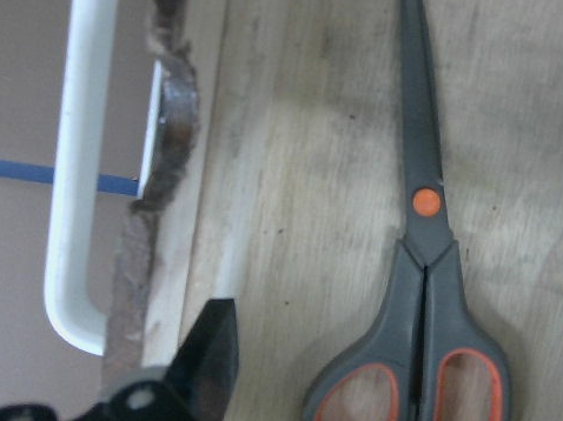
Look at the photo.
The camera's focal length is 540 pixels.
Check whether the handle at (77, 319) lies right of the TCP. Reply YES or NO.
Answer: NO
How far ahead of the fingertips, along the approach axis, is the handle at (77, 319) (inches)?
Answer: 0.5 inches or so.
